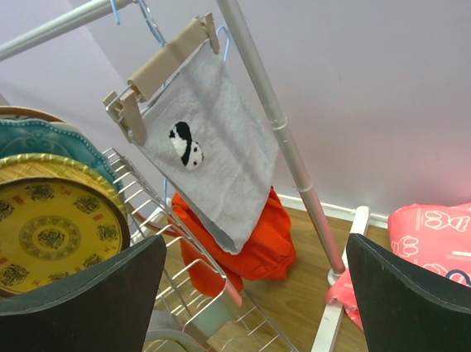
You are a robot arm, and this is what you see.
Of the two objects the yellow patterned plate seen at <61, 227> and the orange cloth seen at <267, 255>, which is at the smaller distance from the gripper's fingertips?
the yellow patterned plate
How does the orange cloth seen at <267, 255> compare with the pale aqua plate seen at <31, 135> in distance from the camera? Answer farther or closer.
farther
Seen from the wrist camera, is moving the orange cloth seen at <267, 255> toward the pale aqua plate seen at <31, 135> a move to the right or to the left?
left
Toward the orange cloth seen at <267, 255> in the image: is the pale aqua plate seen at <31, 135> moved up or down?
down
